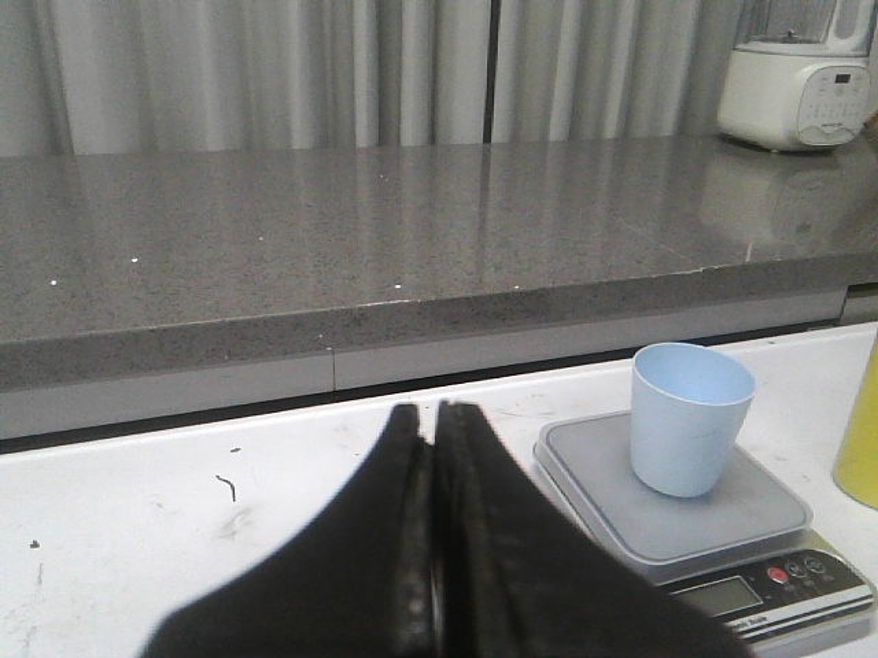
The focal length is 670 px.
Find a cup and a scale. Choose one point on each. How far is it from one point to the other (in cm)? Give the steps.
Cup: pixel (678, 435), depth ≈ 42.3 cm
Scale: pixel (736, 549), depth ≈ 42.1 cm
Gap across the image ≈ 7.8 cm
Depth gap = 42.3 − 42.1 = 0.2 cm
Distance = √(gap across the image² + depth gap²) = √(7.8² + 0.2²) = 7.8 cm
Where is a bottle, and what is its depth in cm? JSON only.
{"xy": [855, 472], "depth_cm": 50.7}
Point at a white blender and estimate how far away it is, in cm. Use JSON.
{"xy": [797, 78], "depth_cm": 112.1}
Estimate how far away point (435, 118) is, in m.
1.22
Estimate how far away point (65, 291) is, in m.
0.59
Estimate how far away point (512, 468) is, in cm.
9.6
